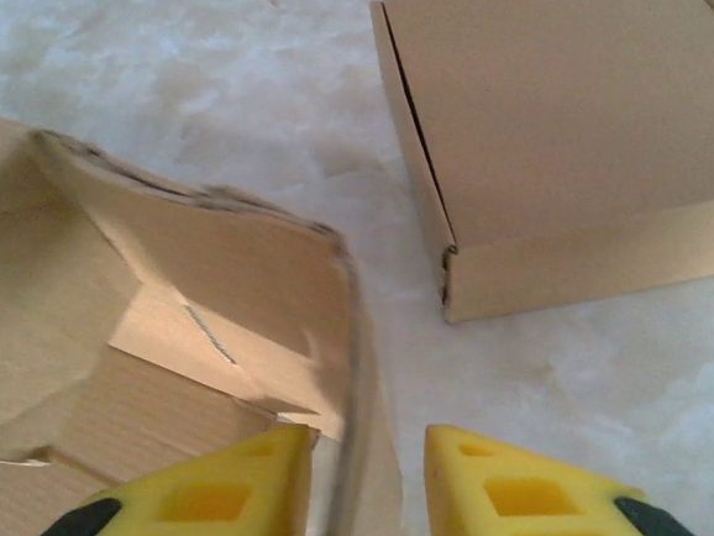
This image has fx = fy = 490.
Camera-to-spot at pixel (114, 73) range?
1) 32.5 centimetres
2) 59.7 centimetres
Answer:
1) 32.5 centimetres
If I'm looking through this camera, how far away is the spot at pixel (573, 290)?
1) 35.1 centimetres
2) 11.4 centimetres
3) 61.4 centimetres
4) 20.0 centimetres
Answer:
4) 20.0 centimetres
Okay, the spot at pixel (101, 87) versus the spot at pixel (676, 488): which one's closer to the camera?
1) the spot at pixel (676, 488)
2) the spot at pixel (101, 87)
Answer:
1) the spot at pixel (676, 488)
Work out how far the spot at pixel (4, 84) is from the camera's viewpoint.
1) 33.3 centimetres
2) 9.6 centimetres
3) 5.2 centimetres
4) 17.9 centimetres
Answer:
1) 33.3 centimetres
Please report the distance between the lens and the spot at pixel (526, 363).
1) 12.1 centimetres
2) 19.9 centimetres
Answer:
2) 19.9 centimetres
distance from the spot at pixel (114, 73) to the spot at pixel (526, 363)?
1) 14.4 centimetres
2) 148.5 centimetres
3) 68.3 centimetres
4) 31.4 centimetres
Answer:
4) 31.4 centimetres
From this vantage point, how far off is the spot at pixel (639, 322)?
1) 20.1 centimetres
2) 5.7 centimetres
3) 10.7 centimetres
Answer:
1) 20.1 centimetres
